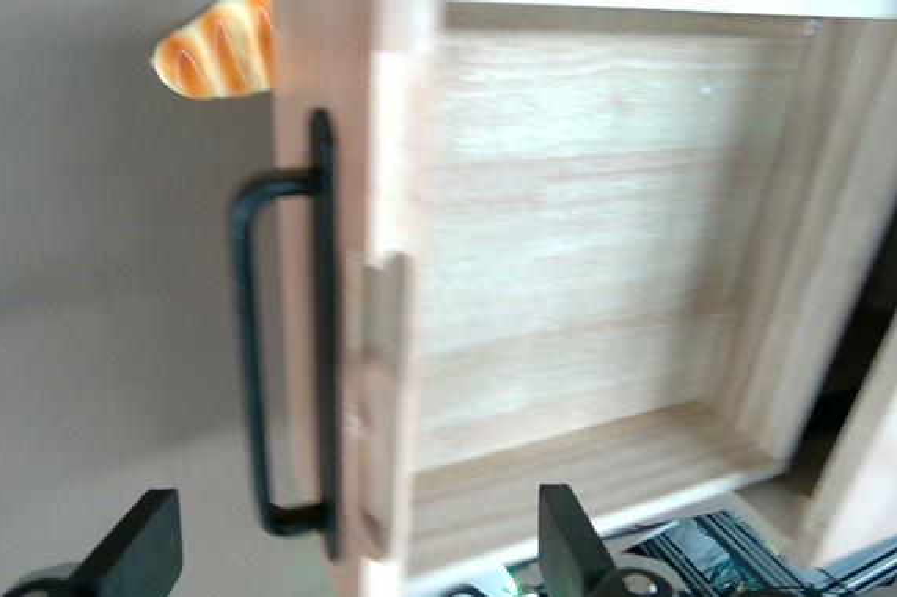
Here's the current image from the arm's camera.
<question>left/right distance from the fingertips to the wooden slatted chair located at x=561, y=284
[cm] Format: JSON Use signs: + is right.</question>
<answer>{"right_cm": null}</answer>
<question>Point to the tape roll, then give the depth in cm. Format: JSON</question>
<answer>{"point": null, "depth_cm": null}</answer>
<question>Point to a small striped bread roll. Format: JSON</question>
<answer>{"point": [217, 46]}</answer>
